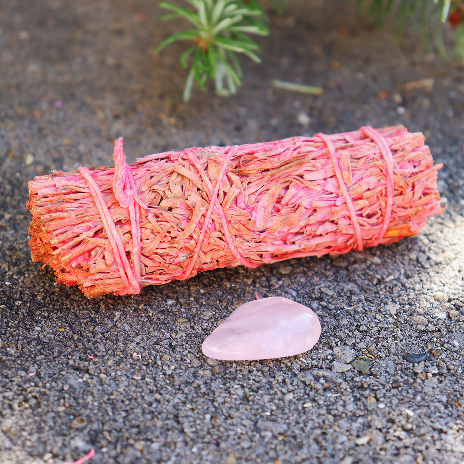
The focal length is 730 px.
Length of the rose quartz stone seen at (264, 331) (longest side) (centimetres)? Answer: 2.7 centimetres.
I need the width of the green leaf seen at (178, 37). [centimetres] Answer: 0.2 centimetres.
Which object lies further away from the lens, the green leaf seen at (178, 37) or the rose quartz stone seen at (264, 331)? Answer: The green leaf.
